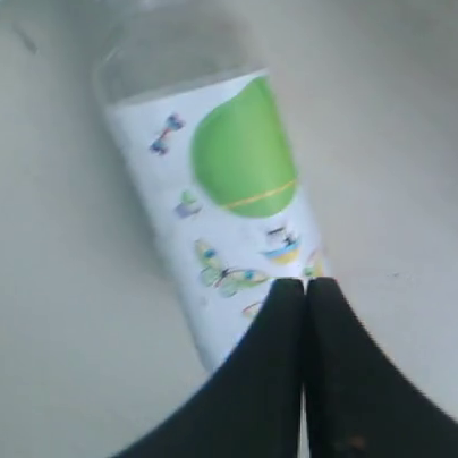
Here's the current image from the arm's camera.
range to the white bottle near (181, 83) from gripper tips:
10 cm
